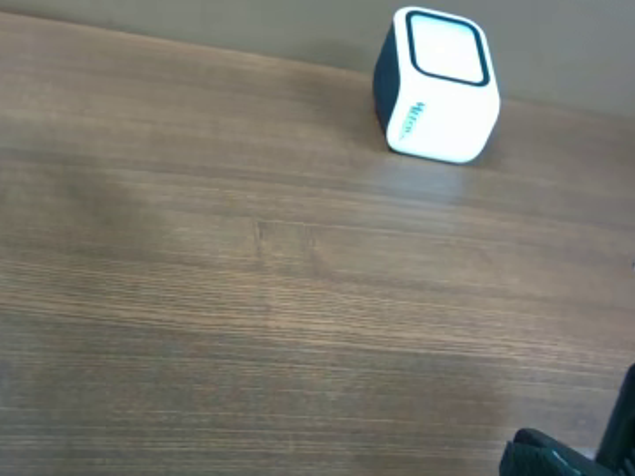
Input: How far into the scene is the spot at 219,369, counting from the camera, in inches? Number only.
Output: 11.2
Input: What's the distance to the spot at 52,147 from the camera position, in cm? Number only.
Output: 37.8
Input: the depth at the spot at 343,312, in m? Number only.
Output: 0.344
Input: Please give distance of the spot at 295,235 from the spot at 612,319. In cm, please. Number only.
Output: 22.3
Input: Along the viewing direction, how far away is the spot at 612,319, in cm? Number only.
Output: 42.1
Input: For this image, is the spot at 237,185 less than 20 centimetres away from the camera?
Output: nope
